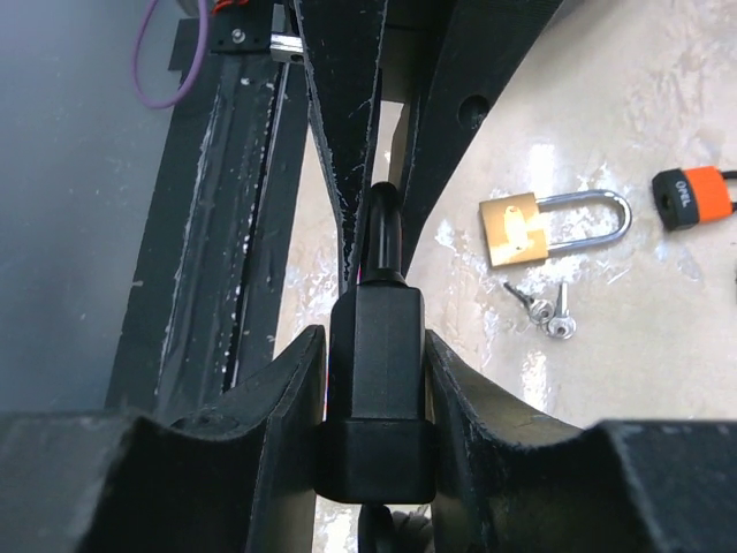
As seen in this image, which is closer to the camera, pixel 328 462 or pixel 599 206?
pixel 328 462

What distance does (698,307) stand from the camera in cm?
33.6

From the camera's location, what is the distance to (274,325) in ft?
1.32

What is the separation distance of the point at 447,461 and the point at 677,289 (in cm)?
32.7

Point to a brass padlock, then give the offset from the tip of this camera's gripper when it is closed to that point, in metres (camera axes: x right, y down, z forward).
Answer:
[516,228], offset (0.112, -0.062, 0.213)

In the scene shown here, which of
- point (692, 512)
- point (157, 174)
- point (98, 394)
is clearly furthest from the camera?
point (157, 174)

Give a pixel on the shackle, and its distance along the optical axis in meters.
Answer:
(384,236), 0.125 meters

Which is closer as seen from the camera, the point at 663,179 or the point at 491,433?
the point at 491,433

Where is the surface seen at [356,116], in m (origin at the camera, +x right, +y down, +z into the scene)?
(-0.006, -0.044, 0.120)

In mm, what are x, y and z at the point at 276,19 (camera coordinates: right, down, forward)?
(-105, -277, 469)

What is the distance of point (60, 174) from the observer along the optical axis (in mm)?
481

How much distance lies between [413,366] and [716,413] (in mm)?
326

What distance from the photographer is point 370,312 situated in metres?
0.11

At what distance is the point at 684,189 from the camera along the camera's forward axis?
1.096ft

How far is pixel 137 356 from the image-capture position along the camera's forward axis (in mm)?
413

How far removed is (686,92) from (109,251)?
0.54 m

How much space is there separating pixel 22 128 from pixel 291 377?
23.37 inches

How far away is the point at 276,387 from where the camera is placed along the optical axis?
93 mm

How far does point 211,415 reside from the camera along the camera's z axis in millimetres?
79
